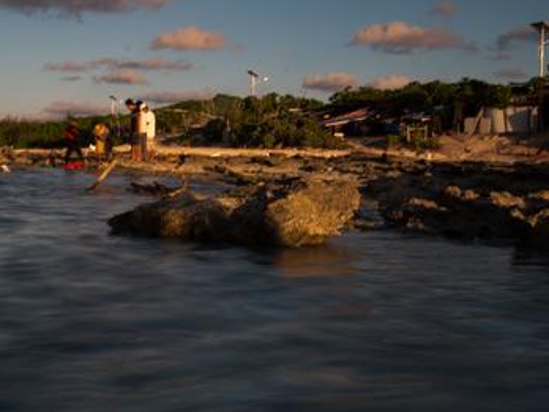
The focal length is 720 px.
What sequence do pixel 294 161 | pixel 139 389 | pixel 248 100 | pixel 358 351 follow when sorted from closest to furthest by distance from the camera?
pixel 139 389, pixel 358 351, pixel 294 161, pixel 248 100

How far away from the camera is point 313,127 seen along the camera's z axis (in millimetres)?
54139

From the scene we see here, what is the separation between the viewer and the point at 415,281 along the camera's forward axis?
863cm

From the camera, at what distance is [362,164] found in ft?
104

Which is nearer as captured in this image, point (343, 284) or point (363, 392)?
point (363, 392)

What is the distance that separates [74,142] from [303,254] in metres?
31.6

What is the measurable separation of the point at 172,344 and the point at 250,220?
5271mm

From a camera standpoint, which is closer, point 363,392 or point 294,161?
point 363,392

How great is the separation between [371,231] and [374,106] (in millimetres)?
52101

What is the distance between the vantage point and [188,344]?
564cm

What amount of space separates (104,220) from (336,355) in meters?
11.0

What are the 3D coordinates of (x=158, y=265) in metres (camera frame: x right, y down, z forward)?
(-1.55, 0.79, 9.42)

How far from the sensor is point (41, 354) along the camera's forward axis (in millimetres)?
5197

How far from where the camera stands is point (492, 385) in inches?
186

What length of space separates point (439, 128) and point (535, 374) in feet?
166

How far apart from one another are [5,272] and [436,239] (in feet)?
23.5

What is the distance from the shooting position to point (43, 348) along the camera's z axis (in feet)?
17.6

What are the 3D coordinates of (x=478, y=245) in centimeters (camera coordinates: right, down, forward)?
(309, 60, 1196)

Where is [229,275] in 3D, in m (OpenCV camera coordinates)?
(-0.57, 0.83, 8.73)

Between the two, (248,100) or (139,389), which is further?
(248,100)

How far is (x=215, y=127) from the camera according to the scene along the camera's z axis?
6407cm

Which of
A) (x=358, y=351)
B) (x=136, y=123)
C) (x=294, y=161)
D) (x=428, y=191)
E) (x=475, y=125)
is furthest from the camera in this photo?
(x=475, y=125)

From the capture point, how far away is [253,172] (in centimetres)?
2993
